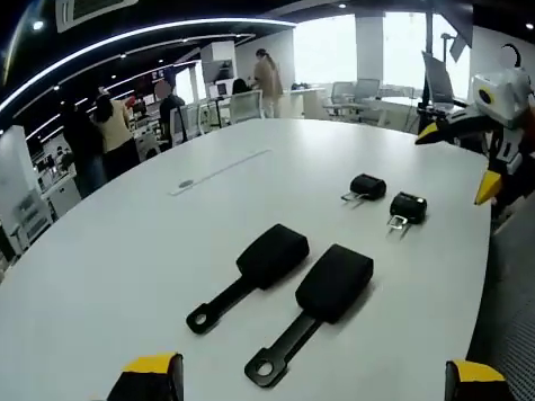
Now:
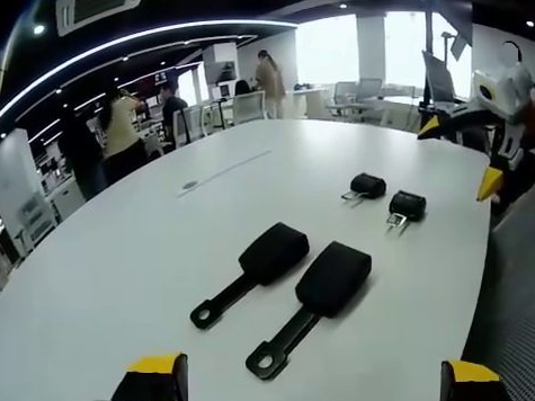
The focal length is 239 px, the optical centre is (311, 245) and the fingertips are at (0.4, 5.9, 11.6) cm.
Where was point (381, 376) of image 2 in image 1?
[383, 383]
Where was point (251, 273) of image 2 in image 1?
[249, 276]
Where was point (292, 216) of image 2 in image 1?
[291, 217]
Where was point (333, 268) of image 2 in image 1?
[335, 272]
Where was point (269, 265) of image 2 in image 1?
[268, 268]
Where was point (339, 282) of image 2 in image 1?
[340, 286]
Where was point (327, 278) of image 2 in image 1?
[328, 282]
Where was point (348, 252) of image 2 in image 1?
[349, 255]
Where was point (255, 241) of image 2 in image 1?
[253, 243]
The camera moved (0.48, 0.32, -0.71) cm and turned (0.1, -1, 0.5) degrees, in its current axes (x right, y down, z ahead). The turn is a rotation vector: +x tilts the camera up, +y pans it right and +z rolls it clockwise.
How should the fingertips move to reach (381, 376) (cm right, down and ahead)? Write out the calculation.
Match in image 1: (383, 383)
Lens distortion: too large to triangulate
Depth by eye ≈ 17.3 cm
Right of the camera ≈ 5.8 cm
Down from the camera ≈ 11.0 cm
Offset = (right, down, depth) - fingertips = (5.8, 11.0, 17.3) - (0.4, 5.9, 11.6) = (5.4, 5.1, 5.7) cm
Between the fingers? no
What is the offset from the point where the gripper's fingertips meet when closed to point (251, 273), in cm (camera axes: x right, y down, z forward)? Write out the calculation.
Match in image 1: (249, 276)
Lens distortion: small
Corrected for the turn = (249, 276) rotated by (-0.1, 1, -0.5) degrees = (254, 277)
Shift in y = 277 - 273 = 4 px, too small to triangulate
Depth by eye ≈ 25.6 cm
Right of the camera ≈ -6.6 cm
Down from the camera ≈ 3.0 cm
Offset = (right, down, depth) - fingertips = (-6.6, 3.0, 25.6) - (0.4, 5.9, 11.6) = (-7.0, -2.9, 14.0) cm
Between the fingers? no
